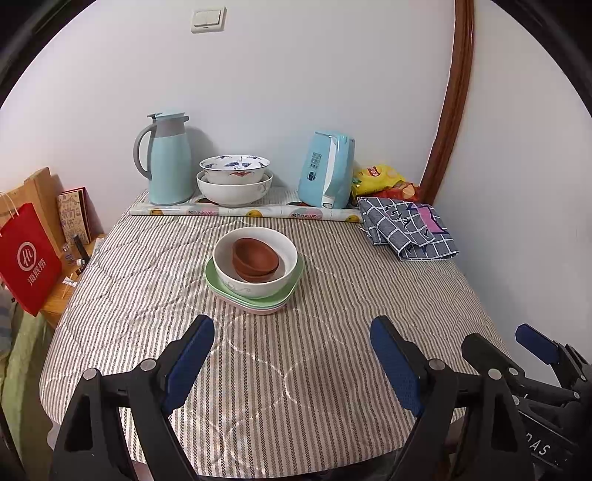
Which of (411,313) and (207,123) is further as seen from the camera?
(207,123)

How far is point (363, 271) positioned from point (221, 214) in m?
0.340

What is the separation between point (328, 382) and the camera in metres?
0.261

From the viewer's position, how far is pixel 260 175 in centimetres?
52.2

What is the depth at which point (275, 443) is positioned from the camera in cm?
19.3

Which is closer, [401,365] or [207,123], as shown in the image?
[401,365]

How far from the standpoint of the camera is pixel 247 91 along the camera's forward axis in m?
0.491

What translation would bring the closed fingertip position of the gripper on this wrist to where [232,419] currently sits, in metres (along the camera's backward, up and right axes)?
(-0.077, -0.154, -0.069)

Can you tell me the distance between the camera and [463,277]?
1.557ft

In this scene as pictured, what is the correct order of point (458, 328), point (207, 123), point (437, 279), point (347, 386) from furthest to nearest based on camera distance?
point (207, 123)
point (437, 279)
point (458, 328)
point (347, 386)

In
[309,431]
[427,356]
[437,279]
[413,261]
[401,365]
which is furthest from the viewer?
[413,261]

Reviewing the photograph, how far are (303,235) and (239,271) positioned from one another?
222mm

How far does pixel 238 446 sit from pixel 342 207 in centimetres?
57.6

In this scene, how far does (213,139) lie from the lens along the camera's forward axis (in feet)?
1.845

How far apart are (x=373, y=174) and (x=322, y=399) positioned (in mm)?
610

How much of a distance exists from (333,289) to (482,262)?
0.521m

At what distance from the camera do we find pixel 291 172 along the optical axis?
669mm

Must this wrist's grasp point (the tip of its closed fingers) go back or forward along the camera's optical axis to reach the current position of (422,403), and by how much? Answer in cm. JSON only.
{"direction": "back", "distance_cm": 7.5}

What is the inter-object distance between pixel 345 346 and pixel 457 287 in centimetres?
35.3

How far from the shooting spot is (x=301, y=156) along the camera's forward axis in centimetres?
64.0

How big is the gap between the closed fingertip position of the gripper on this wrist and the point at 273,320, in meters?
0.204

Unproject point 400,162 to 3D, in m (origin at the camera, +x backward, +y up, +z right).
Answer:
(-0.685, 0.332, 0.380)

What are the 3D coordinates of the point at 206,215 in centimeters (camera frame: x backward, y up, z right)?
(-50.4, 9.9, -20.2)

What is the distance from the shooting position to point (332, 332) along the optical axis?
320 millimetres

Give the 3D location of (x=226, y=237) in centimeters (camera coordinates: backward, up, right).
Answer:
(-33.9, 3.0, -10.1)

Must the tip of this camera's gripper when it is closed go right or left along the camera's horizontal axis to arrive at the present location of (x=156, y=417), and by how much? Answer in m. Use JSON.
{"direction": "left", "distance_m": 0.041}

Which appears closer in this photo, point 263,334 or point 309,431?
point 309,431
